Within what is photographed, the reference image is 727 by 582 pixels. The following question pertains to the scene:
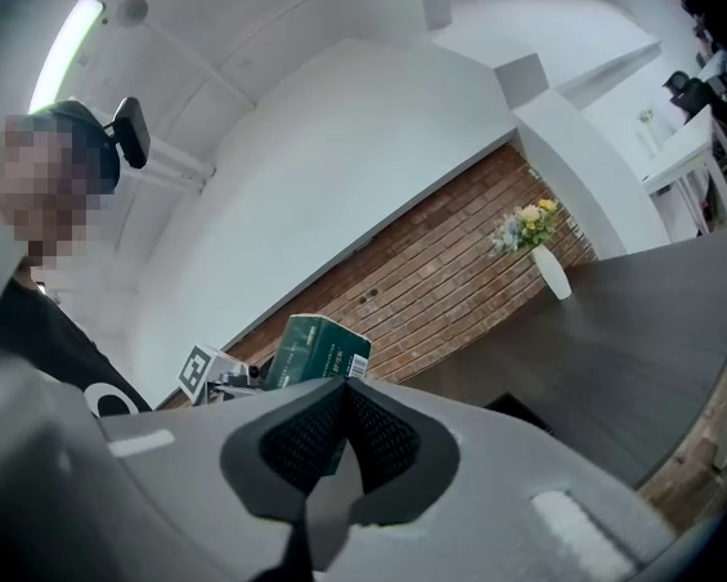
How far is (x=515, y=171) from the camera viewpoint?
71.5 cm

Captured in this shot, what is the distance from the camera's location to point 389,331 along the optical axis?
893 millimetres

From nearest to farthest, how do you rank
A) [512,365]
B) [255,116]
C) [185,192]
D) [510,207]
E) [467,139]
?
[512,365]
[467,139]
[510,207]
[255,116]
[185,192]

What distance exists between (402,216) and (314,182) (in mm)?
469

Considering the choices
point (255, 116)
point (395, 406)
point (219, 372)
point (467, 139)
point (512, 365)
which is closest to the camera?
point (395, 406)

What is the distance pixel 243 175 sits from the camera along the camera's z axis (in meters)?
1.04

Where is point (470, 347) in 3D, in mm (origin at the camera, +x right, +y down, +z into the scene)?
(441, 230, 742)

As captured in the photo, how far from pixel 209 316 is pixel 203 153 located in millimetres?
1414

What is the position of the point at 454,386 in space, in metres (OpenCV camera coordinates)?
(0.289, 0.299, 0.552)

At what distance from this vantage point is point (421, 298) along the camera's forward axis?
0.85 meters

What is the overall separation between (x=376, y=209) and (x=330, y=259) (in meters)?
0.30

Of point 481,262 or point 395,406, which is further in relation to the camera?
point 481,262

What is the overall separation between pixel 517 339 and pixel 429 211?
0.63 meters

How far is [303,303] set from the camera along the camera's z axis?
3.369 ft

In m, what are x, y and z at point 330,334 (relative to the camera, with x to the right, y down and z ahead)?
(-0.032, 0.042, 0.185)

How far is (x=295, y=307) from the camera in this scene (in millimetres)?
1041

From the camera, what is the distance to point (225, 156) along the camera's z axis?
112.2cm

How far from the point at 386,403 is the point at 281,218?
105.5cm

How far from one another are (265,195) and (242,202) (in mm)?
206

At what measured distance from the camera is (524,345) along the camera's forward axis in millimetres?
481

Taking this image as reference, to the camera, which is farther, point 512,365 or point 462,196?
point 462,196

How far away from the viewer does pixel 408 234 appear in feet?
2.85

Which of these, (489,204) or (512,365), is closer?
(512,365)
